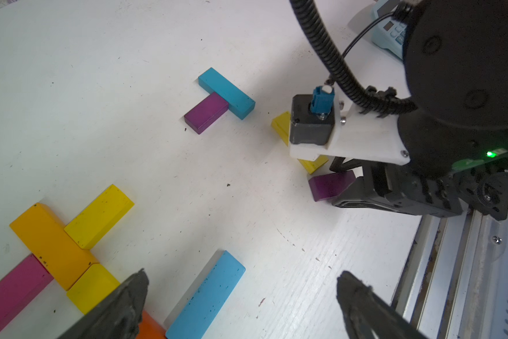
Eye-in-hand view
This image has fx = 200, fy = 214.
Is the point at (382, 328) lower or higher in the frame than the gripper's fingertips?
Lower
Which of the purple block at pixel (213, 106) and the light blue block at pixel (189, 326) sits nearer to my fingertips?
The light blue block
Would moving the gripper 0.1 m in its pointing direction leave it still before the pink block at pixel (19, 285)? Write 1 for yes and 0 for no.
0
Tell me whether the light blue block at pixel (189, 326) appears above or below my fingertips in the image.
Below
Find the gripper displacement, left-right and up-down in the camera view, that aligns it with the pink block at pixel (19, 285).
Left by 0.204 m, down by 0.080 m
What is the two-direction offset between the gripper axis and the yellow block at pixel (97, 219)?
Left by 0.152 m, down by 0.047 m
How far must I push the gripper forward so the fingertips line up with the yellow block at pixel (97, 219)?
0.100 m
